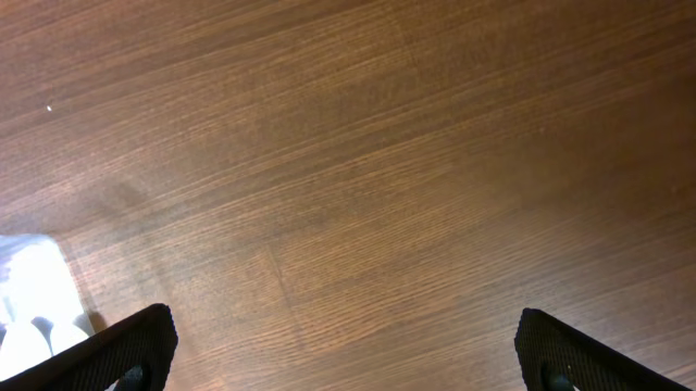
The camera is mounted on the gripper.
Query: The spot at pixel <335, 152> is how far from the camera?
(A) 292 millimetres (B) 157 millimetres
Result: A
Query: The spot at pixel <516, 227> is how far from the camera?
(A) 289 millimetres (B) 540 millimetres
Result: A
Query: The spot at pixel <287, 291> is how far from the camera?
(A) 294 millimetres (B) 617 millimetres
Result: A
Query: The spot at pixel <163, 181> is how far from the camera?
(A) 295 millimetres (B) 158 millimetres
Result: A
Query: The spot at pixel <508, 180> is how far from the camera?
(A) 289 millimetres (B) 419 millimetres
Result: A
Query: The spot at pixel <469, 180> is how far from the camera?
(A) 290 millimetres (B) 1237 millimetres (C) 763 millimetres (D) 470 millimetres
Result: A
